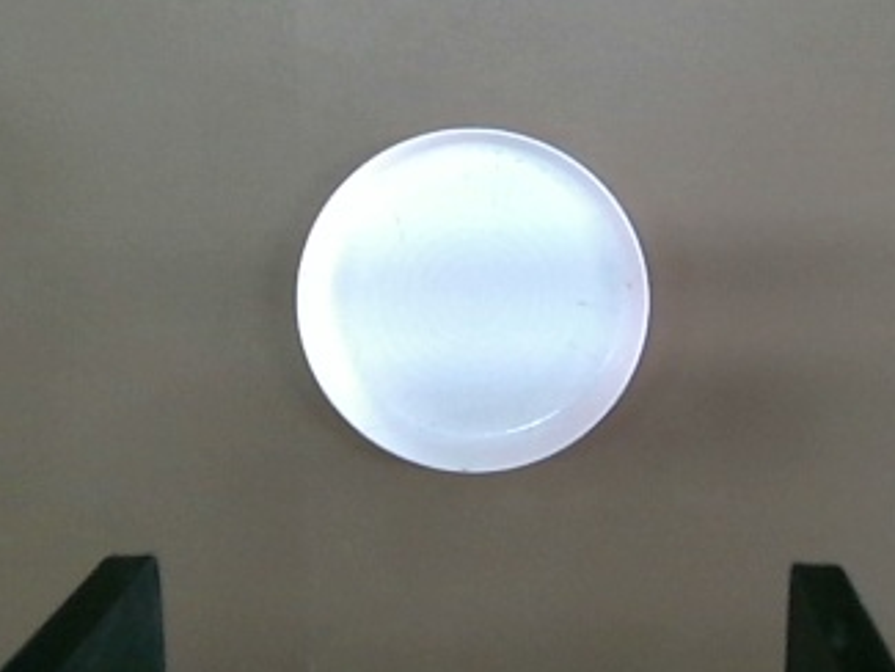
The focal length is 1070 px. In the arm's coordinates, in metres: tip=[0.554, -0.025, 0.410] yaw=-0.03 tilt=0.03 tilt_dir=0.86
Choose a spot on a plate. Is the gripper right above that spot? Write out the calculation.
Plate: at (475, 276)
Going straight down, the gripper lands at: (517, 238)
Error right in the image ≈ -0.023 m
Error up in the image ≈ -0.021 m
Image right, in the arm's axes = (cos(yaw), sin(yaw)) = (cos(-0.03), sin(-0.03)) = (1.000, -0.030)
Image up, in the arm's axes = (-sin(yaw), cos(yaw)) = (0.030, 1.000)
Move = error right * image right + error up * image up = -0.023 * (1.000, -0.030) + (-0.021) * (0.030, 1.000) = (-0.024, -0.020) m
Target = tip + move = (0.554, -0.025) + (-0.024, -0.020) = (0.530, -0.045) m
Distance to move = sqrt((-0.024)^2 + (-0.020)^2) = 0.031 m
Lined up (within 0.02 m)? 0.031 >= 0.02, so no
